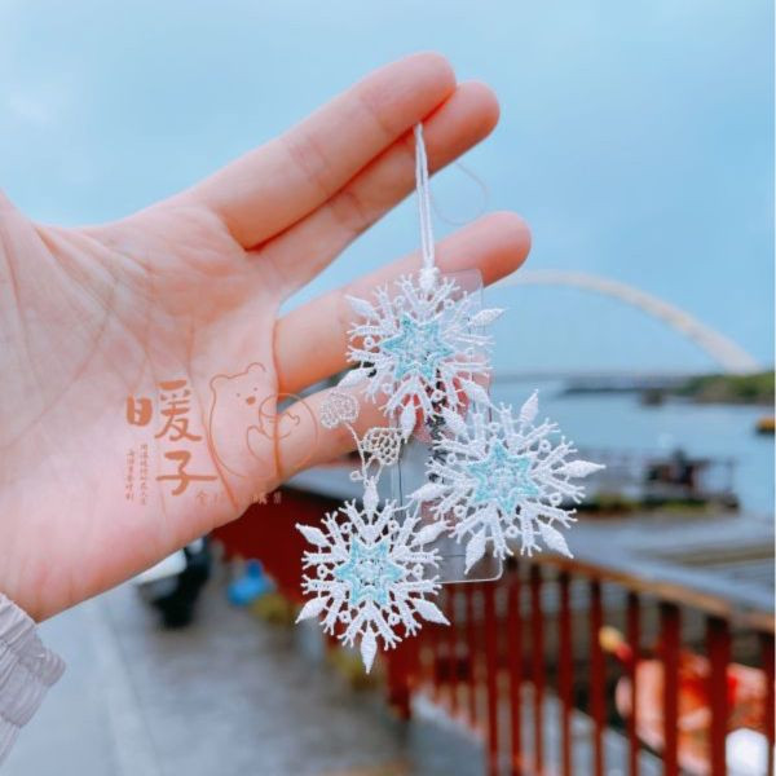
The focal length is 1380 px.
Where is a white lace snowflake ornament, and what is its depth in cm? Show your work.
Location: (463, 463)
Edge pixels: (366, 669), (420, 129)
Size in pixels = √((420 − 366)² + (669 − 129)²) = 543 px
Physical size ≈ 14.4 cm
Distance from the camera = focal length × physical size / size in pixels = 1380 × 14.4 / 543 = 36.6 cm
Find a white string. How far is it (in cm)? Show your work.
Location: (423, 206)
Edge pixels: (418, 124), (428, 282)
Size in pixels = √((428 − 418)² + (282 − 124)²) = 158 px
Physical size ≈ 4.3 cm
Distance from the camera = focal length × physical size / size in pixels = 1380 × 4.3 / 158 = 37.6 cm
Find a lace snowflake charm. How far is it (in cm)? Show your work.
Location: (503, 481)
Edge pixels: (431, 458), (578, 502)
Size in pixels = √((578 − 431)² + (502 − 458)²) = 153 px
Physical size ≈ 4.1 cm
Distance from the camera = focal length × physical size / size in pixels = 1380 × 4.1 / 153 = 37.0 cm
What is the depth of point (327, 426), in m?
0.38
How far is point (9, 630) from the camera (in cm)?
37.0
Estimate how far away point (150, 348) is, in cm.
38.5
